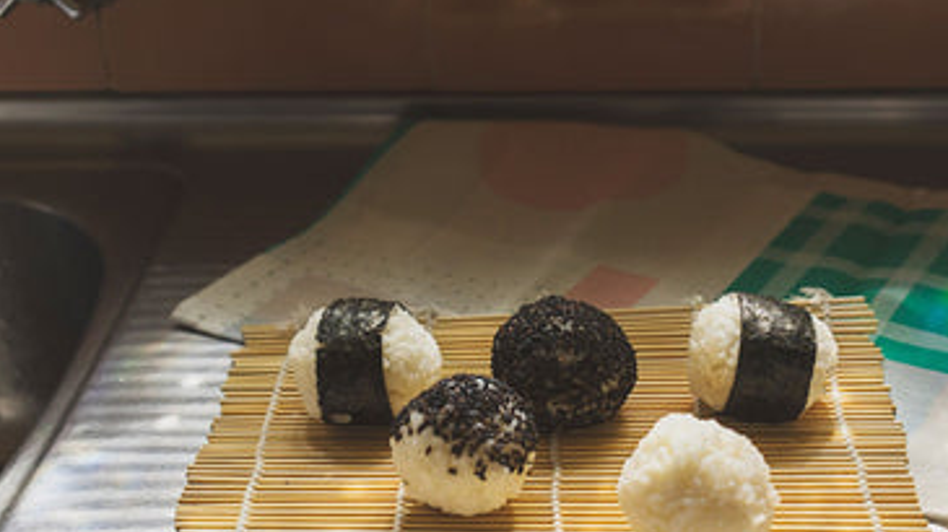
Prompt: What's the distance from my viewpoint to the rice ball at (x=697, y=491)? In cm, please. Tell me briefly.
Response: Close to 68.4 centimeters.

Prompt: What's the distance from my viewpoint to point (x=905, y=377)? In cm, please. Tell me briefly.
Response: Close to 80.7 centimeters.

Prompt: What's the distance from my viewpoint to the black nori covered rice ball at (x=564, y=362)? In cm, please. Tell me briefly.
Response: Close to 74.8 centimeters.

